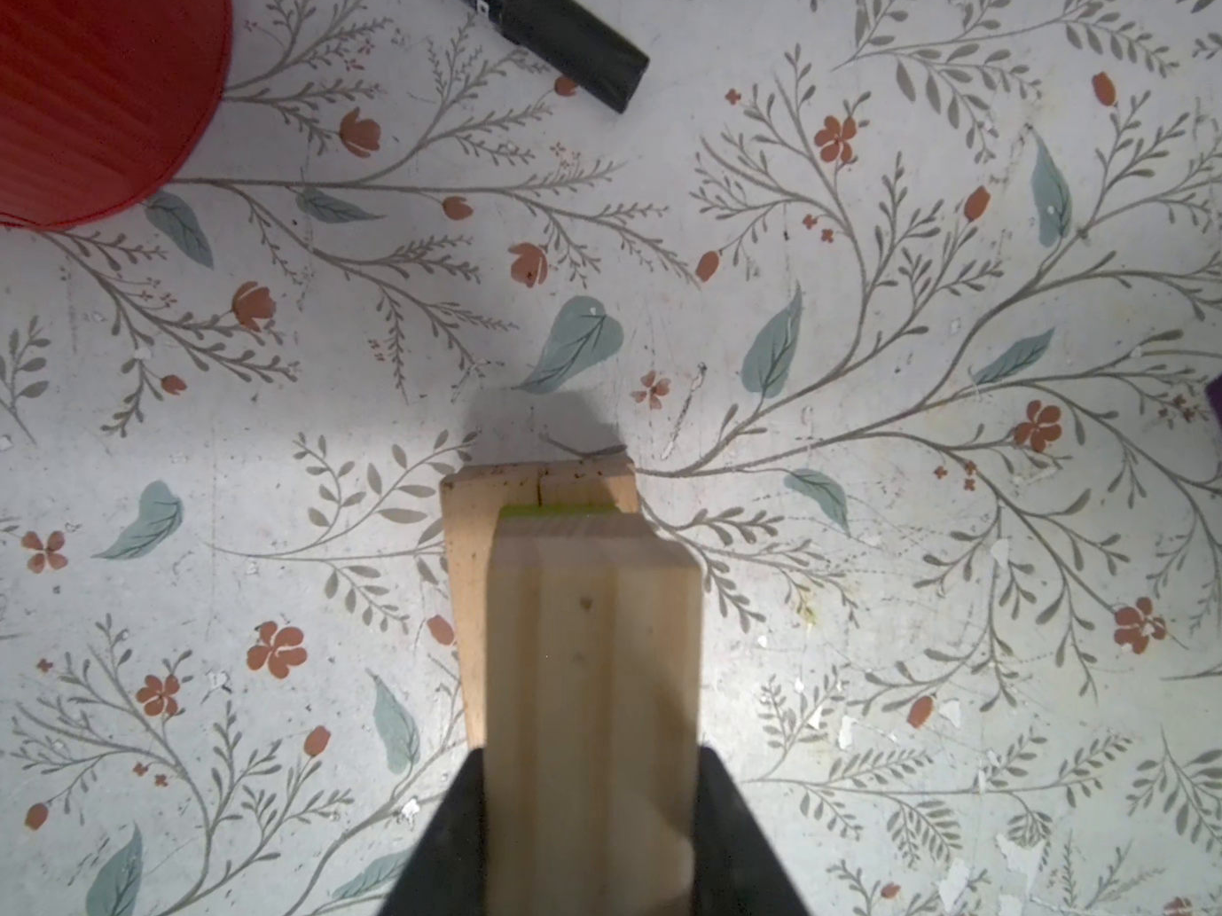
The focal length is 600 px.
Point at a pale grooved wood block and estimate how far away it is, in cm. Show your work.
Position in the image: (591, 587)
Endpoints: (486, 742), (696, 745)
Size in the image = sqrt((696 - 486)**2 + (745 - 742)**2) = 210 px
Real size ~ 2.8 cm
Distance from the camera = focal length * real size / size in the image = 600 * 2.8 / 210 = 8.0 cm
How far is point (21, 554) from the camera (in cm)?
17.0
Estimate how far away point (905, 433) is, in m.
0.188
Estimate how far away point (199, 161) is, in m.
0.163
